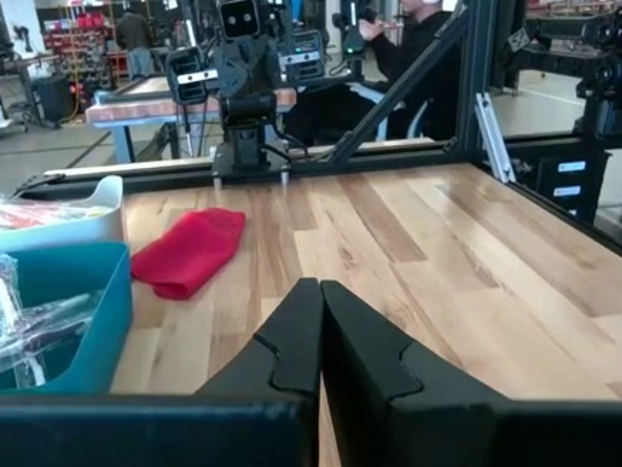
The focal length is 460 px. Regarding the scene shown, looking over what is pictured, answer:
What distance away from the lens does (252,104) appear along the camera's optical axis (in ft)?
2.267

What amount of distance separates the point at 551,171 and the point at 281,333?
84.5 centimetres

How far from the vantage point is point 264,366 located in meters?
0.066

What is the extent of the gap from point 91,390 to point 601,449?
0.308 meters

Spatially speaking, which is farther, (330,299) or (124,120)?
(124,120)

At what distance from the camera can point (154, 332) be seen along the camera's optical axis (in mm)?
393

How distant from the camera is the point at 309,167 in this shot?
0.754 meters

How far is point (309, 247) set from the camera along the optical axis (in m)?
0.530

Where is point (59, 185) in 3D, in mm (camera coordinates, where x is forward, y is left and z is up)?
(736, 420, 80)

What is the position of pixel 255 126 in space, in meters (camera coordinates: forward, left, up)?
(0.722, 0.088, 0.170)

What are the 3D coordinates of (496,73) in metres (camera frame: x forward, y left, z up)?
(0.754, -0.294, 0.256)

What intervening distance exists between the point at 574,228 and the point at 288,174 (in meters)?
0.402

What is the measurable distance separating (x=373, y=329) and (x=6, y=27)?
218.93 inches

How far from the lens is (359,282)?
45.4 cm

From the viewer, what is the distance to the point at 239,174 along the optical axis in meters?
0.733

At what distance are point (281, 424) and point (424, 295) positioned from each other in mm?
413

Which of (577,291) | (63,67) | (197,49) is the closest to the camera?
(577,291)

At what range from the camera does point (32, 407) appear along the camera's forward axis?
0.111 ft

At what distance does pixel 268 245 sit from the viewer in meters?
0.538

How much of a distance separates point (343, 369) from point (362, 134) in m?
0.693

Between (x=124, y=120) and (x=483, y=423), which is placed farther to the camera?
(x=124, y=120)

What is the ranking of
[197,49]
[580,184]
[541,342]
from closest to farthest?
[541,342] → [197,49] → [580,184]
